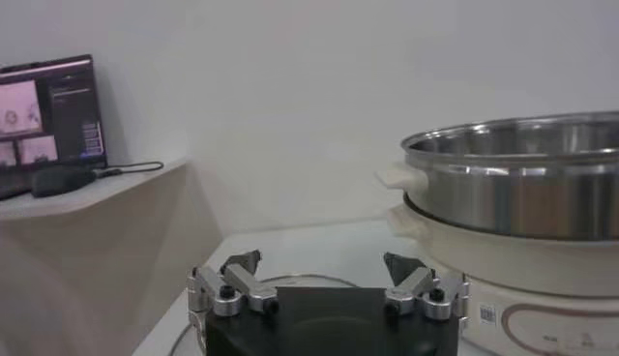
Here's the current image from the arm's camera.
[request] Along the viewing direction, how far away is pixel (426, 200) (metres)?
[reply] 0.366
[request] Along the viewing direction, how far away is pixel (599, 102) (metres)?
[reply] 0.658
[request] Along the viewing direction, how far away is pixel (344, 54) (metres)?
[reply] 0.701
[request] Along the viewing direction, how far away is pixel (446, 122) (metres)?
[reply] 0.712
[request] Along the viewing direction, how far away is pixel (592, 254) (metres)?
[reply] 0.268
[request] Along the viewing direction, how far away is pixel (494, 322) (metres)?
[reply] 0.329
